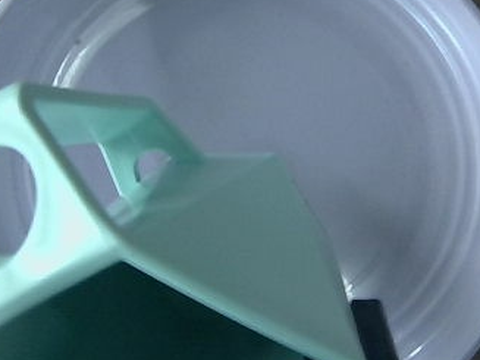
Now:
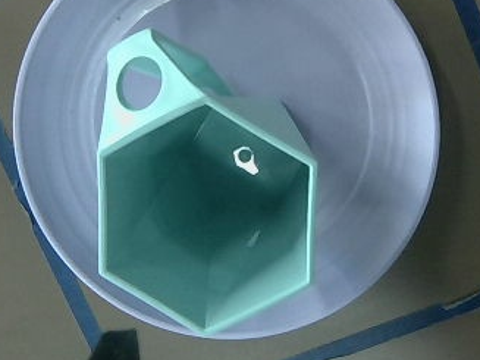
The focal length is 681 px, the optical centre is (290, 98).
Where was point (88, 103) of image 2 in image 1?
hidden
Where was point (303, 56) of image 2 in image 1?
[333, 69]
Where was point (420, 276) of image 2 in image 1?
out of view
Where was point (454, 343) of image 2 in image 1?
out of view
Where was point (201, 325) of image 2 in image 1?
out of view
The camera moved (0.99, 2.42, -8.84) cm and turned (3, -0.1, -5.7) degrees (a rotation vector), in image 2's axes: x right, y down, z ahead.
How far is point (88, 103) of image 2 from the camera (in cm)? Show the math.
Same point in image 1: hidden, so can't triangulate
Estimated depth ≈ 33.8 cm
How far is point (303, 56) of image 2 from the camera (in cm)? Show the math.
Same point in image 1: (333, 69)
Lens distortion: small
Corrected for the turn = (333, 69) rotated by (-3, 0.1, 5.7) degrees = (335, 109)
Disparity in y = 109 - 56 = 53 px
Pixels from centre = 109 - 98 = 11 px
Depth = (focal length * move down - pixels from centre * move ahead) / disparity = (681 * 2.42 - 11 * (-8.84)) / 53 = (1648.02 - (-97.24)) / 53 = 1745.26 / 53 = 32.9 cm
